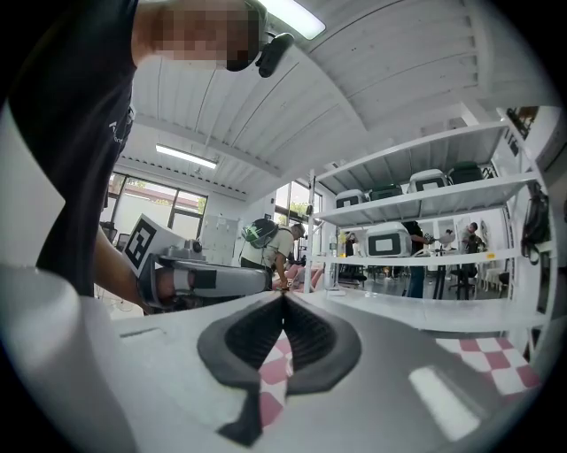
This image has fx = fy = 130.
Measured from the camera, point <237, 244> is 3956 millimeters away.
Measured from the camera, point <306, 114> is 1629 millimeters away.
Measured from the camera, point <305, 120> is 1736 millimeters away.
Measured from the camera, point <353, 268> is 2056 millimeters away.
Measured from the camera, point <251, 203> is 4557 millimeters away.
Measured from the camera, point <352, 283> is 1882 millimeters away.
